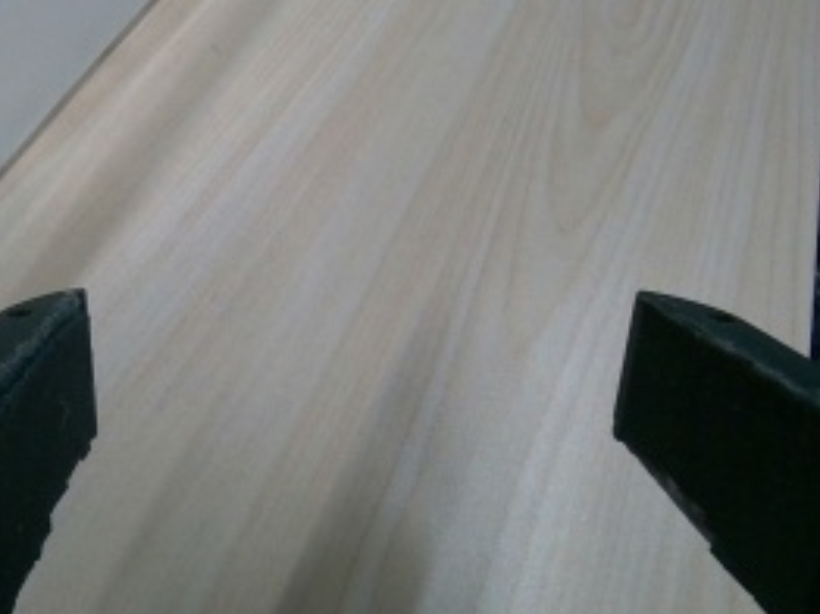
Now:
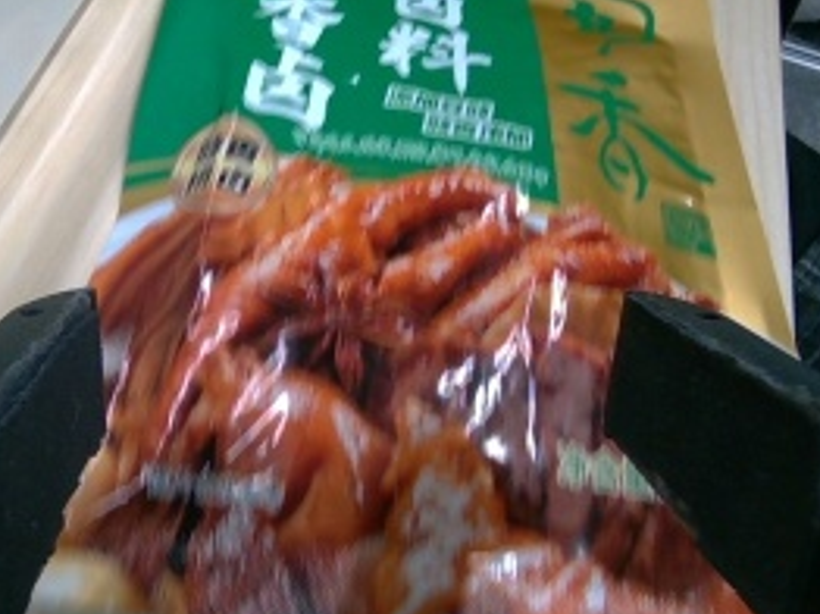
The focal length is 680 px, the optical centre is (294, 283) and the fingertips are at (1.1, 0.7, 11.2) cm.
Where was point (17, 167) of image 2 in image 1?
[157, 37]
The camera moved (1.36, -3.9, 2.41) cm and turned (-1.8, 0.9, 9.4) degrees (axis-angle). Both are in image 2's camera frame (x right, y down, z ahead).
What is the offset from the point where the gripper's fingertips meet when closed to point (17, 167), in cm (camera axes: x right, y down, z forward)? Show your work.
Same point in image 1: (157, 37)
Lens distortion: small
With the camera's turn undone = (157, 37) rotated by (1.8, -0.9, -9.4) degrees = (104, 39)
Parallax in y = 39 − 167 = -128 px
Pixels from centre = 39 − 283 = -244 px
Depth = (focal length × move down − pixels from centre × move ahead) ÷ parallax = (680 × (-3.9) − (-244) × 2.41) ÷ (-128) = (-2652 − (-588.04)) ÷ (-128) = -2063.96 ÷ (-128) = 16.1 cm
Right of the camera = (x − centre x) × depth ÷ focal length = (17 − 294) × 16.1 ÷ 680 = -6.6 cm
Down from the camera = (y − centre y) × depth ÷ focal length = (167 − 283) × 16.1 ÷ 680 = -2.7 cm
From the fingertips = (right, down, depth) − fingertips = (-6.6, -2.7, 16.1) − (1.1, 0.7, 11.2) = (-7.7, -3.4, 4.9) cm
Would the fingertips close on that exact spot? no
